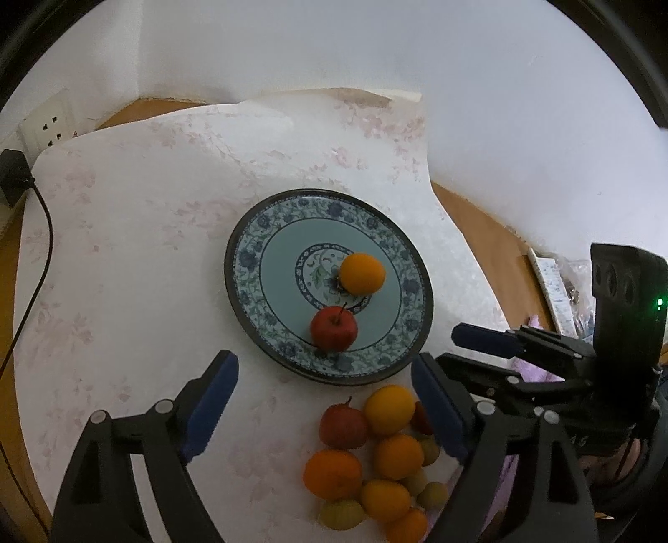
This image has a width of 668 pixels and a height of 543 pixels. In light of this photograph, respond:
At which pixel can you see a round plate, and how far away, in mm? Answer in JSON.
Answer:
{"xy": [251, 234], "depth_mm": 196}

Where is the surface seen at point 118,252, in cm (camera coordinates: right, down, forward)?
(-16.8, -2.6, 16.0)

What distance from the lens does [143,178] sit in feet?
0.627

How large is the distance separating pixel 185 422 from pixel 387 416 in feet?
0.417

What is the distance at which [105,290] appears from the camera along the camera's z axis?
5.68 inches

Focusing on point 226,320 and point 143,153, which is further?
point 143,153

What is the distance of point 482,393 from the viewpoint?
107 millimetres

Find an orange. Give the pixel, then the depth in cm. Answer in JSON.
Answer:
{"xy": [361, 274], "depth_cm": 19.3}

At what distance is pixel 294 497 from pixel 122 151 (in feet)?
1.125

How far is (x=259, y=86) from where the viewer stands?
27.9 centimetres

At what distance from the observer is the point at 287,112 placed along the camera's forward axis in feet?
0.996

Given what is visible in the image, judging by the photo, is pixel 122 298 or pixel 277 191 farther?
pixel 277 191

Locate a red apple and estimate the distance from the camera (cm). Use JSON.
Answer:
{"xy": [333, 328], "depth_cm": 16.1}

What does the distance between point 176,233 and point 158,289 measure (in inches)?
2.08

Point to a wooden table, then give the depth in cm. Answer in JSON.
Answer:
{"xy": [493, 234], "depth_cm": 37.5}

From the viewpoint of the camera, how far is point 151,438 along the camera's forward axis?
0.053 meters

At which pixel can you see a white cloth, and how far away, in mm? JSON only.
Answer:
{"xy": [125, 234], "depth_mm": 169}

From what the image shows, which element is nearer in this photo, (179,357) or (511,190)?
(179,357)

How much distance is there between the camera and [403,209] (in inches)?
11.92

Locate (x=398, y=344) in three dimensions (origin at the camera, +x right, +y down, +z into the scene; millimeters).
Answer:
(60, 48, 195)

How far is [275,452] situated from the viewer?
0.139m

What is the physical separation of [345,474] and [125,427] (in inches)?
4.67
